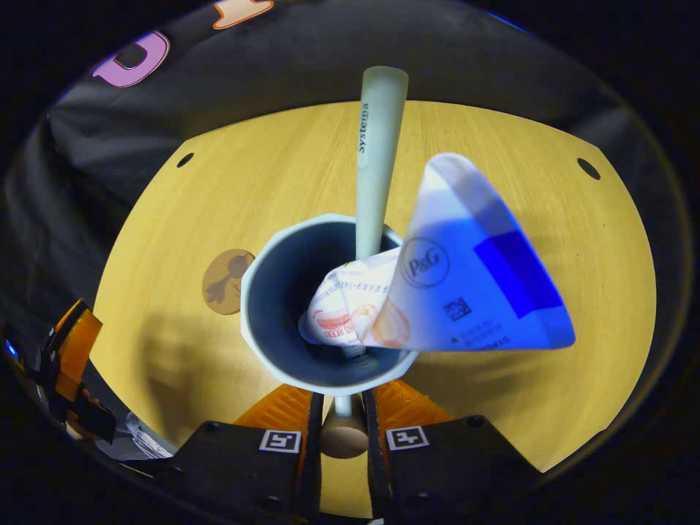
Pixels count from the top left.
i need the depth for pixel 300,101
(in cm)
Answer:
37.2 cm
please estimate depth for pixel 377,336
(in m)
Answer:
0.078 m
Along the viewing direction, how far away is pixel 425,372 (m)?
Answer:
0.157 m
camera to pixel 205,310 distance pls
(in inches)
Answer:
8.7 in
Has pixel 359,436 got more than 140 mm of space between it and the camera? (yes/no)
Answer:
No
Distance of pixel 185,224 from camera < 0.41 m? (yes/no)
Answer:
Yes
